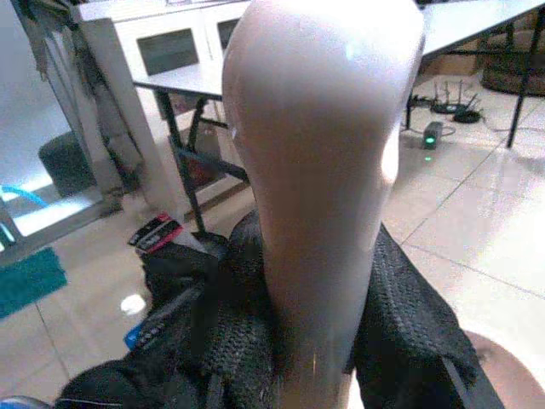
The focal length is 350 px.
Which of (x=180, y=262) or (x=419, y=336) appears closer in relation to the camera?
(x=419, y=336)

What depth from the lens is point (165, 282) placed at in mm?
912

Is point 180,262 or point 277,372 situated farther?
point 180,262

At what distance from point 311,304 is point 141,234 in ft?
3.042

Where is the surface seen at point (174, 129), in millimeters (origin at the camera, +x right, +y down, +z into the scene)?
(-303, -228, 1055)

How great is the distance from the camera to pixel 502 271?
1.021 m

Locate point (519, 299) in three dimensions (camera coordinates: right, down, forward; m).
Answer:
(0.669, 0.256, 0.940)

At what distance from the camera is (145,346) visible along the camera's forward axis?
79.9 centimetres

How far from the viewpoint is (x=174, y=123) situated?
104.6 centimetres

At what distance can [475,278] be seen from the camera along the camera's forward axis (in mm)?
1016

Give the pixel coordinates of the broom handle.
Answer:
(324, 128)

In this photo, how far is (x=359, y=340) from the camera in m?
0.064

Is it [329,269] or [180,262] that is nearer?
[329,269]

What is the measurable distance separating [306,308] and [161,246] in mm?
917

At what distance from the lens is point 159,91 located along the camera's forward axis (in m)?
0.970

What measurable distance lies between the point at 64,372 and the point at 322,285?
121.7 cm

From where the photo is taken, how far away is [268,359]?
57 millimetres
